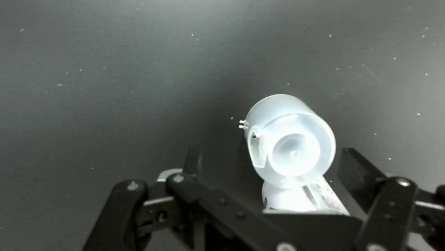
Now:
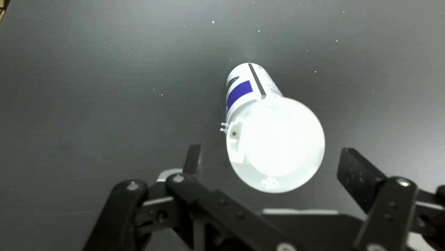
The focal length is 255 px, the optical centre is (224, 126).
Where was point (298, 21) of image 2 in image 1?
[358, 97]
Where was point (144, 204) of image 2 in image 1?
on the gripper
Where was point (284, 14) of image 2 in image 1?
[336, 91]
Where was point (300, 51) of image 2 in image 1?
[365, 135]
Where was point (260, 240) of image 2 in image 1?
on the gripper
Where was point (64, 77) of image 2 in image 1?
[37, 216]
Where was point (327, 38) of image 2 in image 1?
[403, 113]
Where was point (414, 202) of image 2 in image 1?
on the gripper
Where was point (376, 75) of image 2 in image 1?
out of view
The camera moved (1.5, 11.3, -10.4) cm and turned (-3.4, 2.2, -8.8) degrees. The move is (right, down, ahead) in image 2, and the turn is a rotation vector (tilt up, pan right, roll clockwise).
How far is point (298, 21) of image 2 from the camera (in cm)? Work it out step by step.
Match in image 1: (358, 97)
Lens distortion: small
Without the rotation = (358, 97) rotated by (3.4, -2.2, 8.8) degrees = (350, 102)
Shift in y = 102 - 21 = 81 px
Pixels from centre = 102 - 126 = -24 px
Depth = (focal length * move down - pixels from centre * move ahead) / shift = (255 * 11.3 - (-24) * (-10.4)) / 81 = (2881.5 - 249.6) / 81 = 2631.9 / 81 = 32.5 cm
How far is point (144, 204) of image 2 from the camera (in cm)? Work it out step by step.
Match in image 1: it moves with the camera, so can't triangulate
Depth by eye ≈ 10.4 cm
